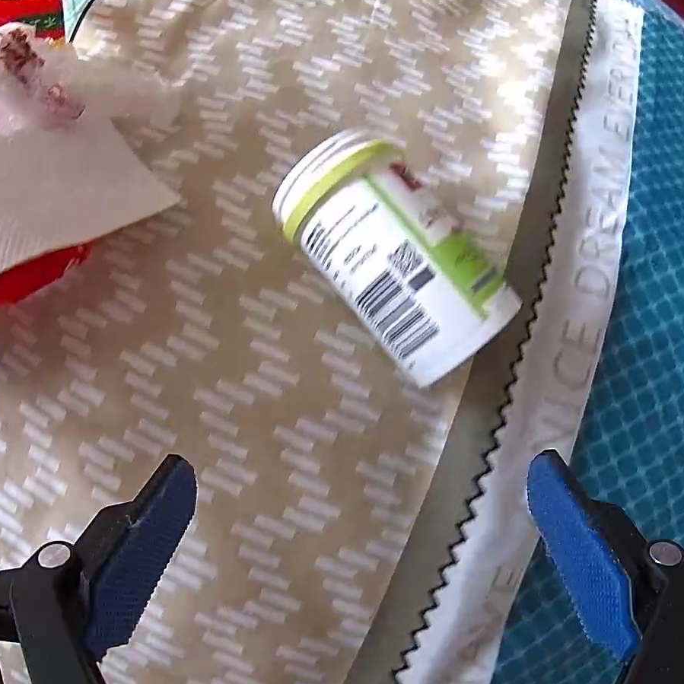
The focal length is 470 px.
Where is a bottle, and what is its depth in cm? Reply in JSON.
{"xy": [399, 259], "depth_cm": 17.1}
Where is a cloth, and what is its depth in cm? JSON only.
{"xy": [293, 453], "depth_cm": 19.0}
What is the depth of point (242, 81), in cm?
22.7
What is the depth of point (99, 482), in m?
0.173
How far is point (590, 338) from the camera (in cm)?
21.2
